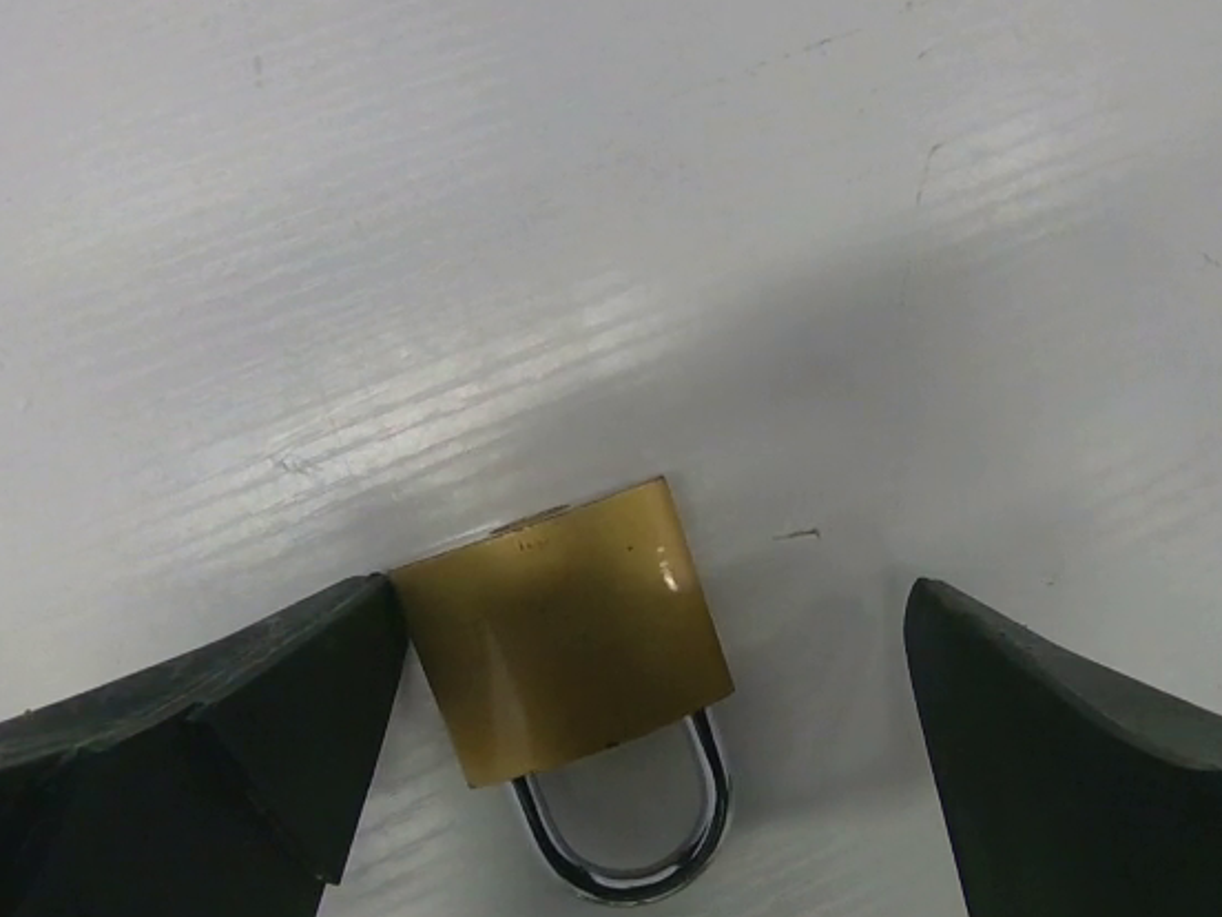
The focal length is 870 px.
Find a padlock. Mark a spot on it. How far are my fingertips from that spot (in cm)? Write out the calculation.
Where the fingertips would meet: pixel (651, 592), depth ≈ 15.0 cm
Padlock: pixel (563, 658), depth ≈ 14.7 cm
Ahead = object depth - fingertip depth = 14.7 - 15.0 = -0.3 cm
Right of the fingertips ≈ -1.5 cm
Down from the fingertips ≈ 1.1 cm
Straight-line distance = sqrt(ahead^2 + right^2 + down^2) = sqrt((-0.3)^2 + (-1.5)^2 + 1.1^2) = 1.9 cm
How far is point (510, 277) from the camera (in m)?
0.151
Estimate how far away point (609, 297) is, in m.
0.153
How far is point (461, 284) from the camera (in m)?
0.151
